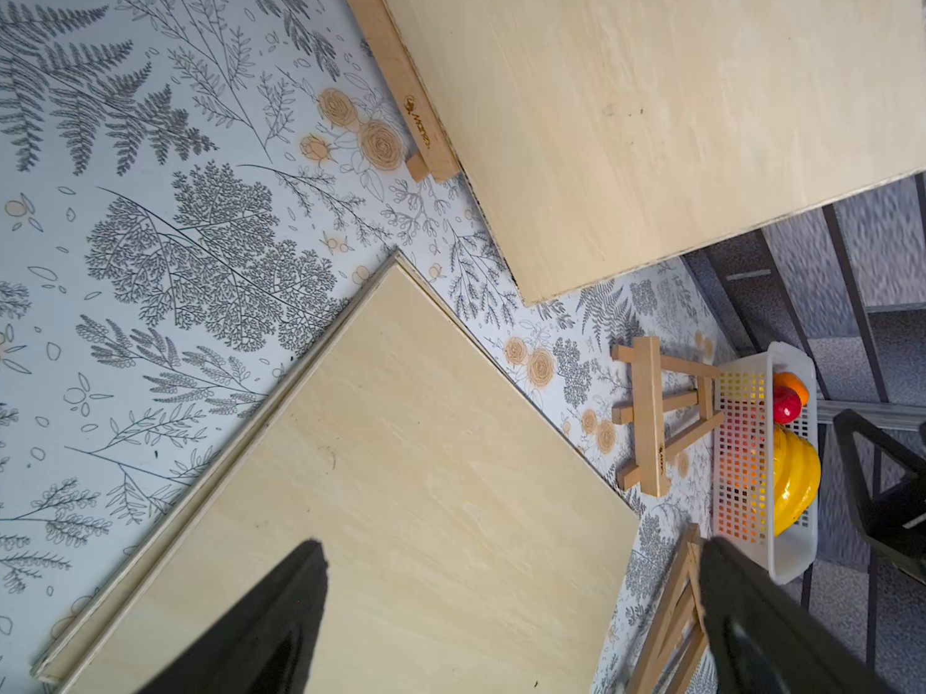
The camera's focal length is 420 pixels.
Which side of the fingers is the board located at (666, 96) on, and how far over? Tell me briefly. I'd say 10.5 cm right.
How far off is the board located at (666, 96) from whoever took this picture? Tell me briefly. 27.9 cm.
